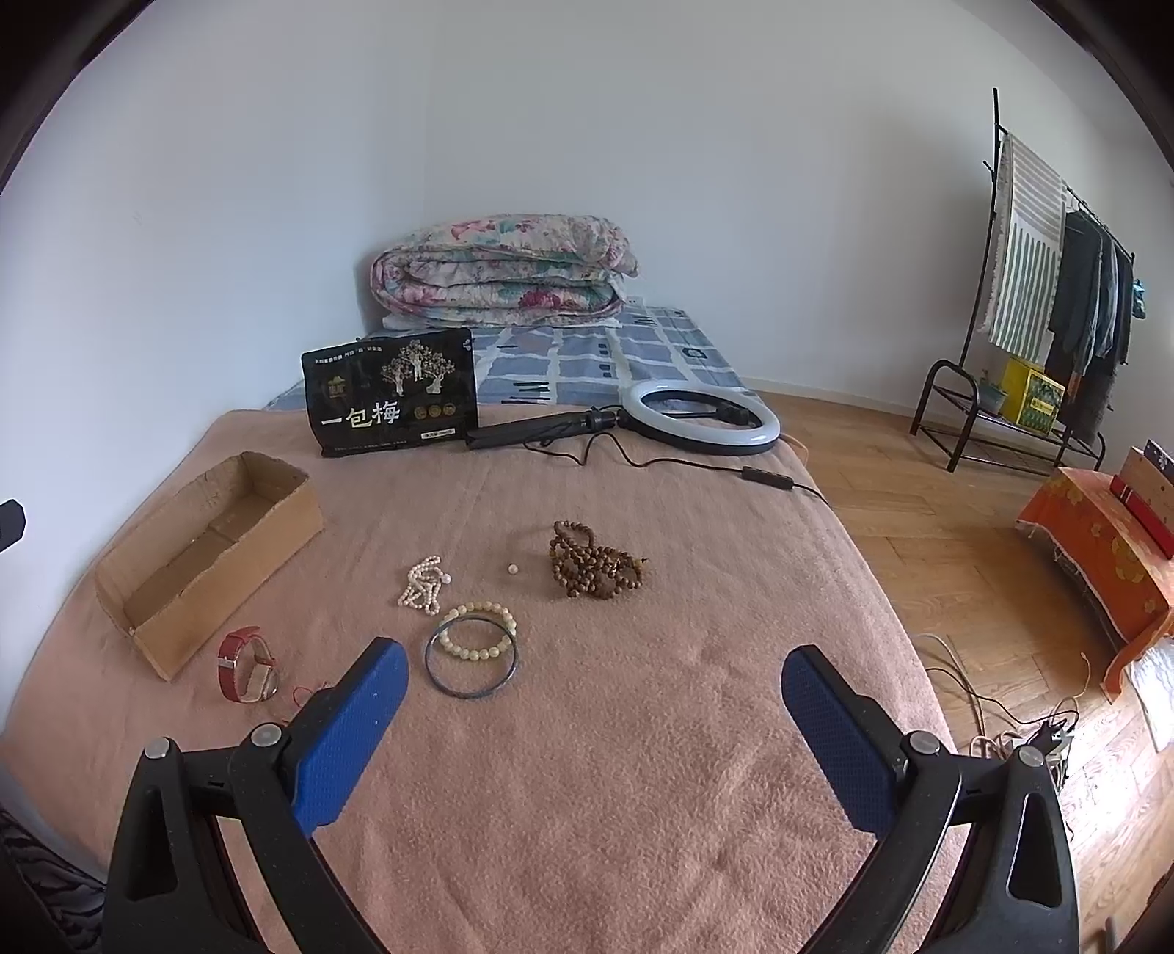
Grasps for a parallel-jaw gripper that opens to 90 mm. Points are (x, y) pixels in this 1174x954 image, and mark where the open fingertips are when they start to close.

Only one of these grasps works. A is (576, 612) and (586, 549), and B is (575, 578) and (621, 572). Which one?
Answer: A

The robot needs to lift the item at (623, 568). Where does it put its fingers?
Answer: [[549, 571], [646, 564]]

